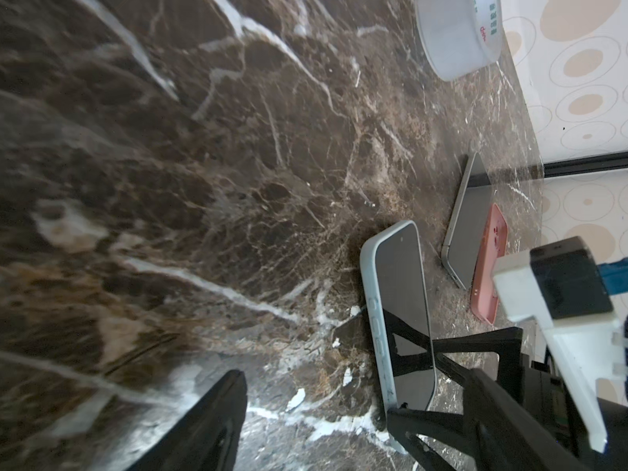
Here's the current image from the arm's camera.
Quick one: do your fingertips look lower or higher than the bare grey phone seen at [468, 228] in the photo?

lower

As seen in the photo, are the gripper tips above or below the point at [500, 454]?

above

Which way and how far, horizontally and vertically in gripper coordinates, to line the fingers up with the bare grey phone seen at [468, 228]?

right: 5.4 inches / down: 1.6 inches

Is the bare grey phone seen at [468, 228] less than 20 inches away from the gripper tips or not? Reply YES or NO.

YES

